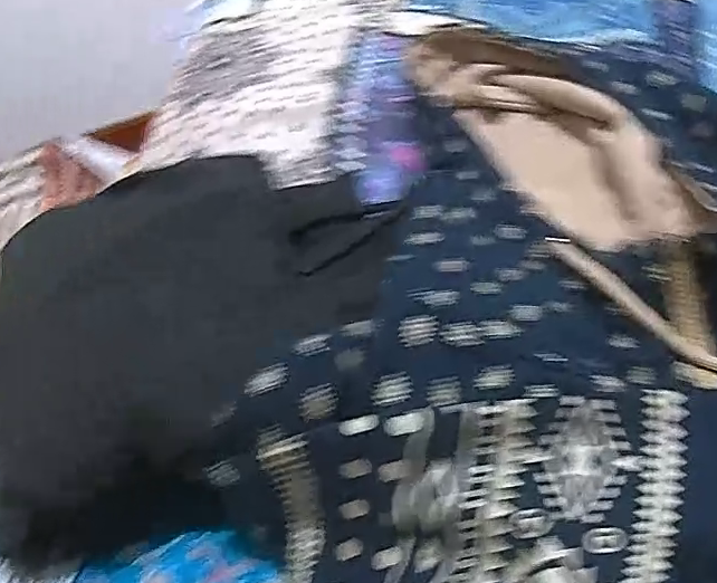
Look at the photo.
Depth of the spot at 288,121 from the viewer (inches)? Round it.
It's 20 inches away.
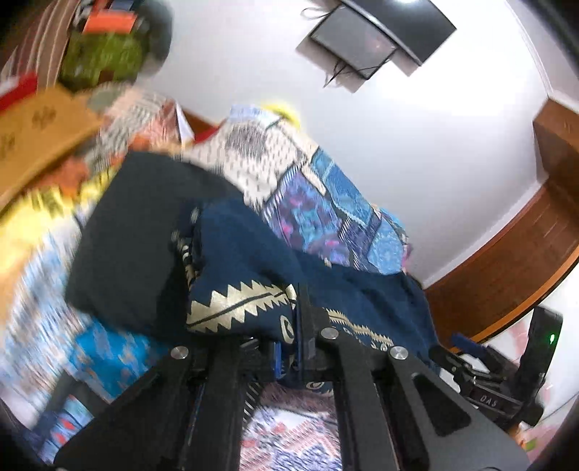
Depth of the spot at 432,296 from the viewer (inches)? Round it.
It's 74 inches away.
